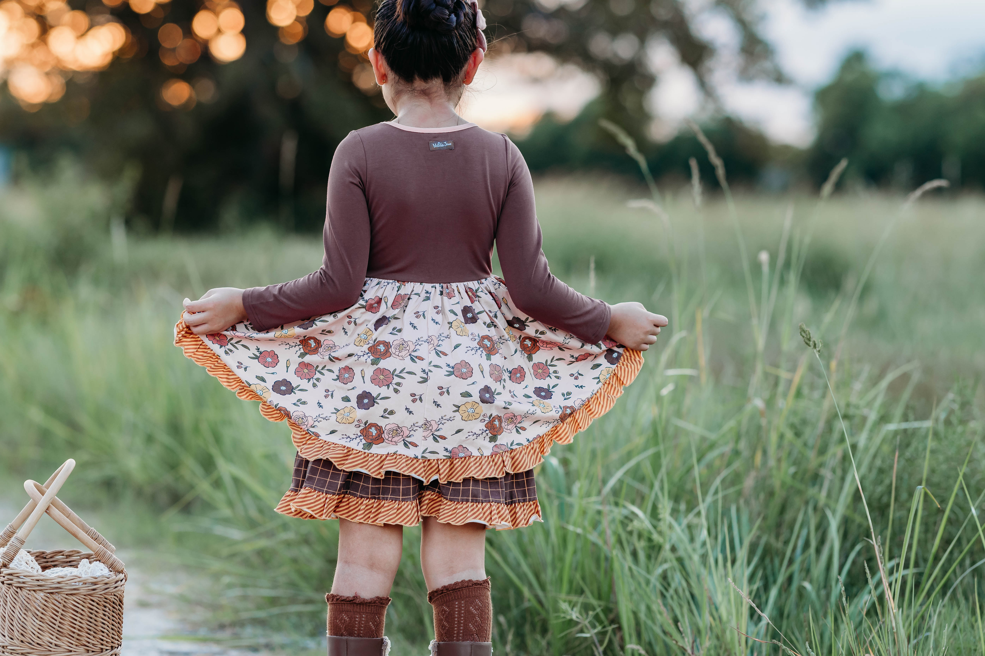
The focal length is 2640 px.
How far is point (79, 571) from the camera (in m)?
3.792
